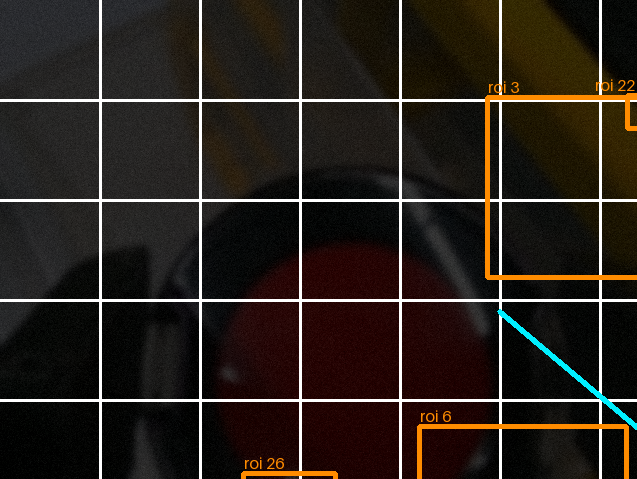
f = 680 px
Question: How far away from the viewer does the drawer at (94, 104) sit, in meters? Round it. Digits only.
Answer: 0.15

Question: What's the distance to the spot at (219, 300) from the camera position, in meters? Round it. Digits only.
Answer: 0.08

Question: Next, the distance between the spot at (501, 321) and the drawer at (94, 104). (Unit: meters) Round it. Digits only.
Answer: 0.11

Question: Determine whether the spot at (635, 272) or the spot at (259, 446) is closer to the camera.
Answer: spot at (259, 446)

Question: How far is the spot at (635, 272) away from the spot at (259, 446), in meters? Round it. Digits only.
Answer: 0.07

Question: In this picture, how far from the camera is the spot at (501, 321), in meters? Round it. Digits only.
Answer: 0.08

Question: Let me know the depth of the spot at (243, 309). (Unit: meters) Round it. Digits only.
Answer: 0.08

